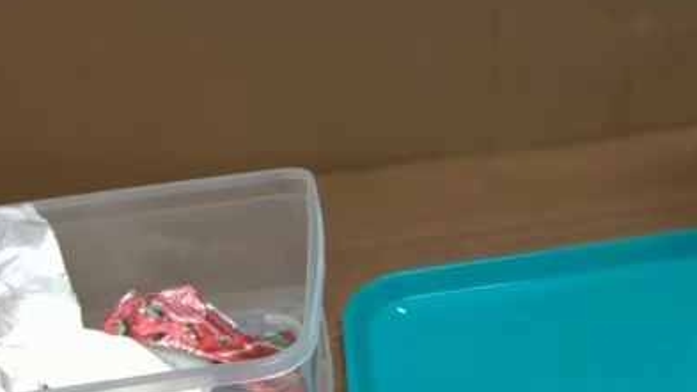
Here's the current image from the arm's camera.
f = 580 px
the spot at pixel (66, 125) depth from viewpoint: 61.5 cm
camera-to-spot at pixel (61, 64) distance: 58.6 cm
range to the spot at pixel (117, 151): 62.7 cm
est. distance the spot at pixel (298, 201) to the spot at pixel (61, 64): 36.7 cm
depth reading for the spot at pixel (360, 2): 55.5 cm
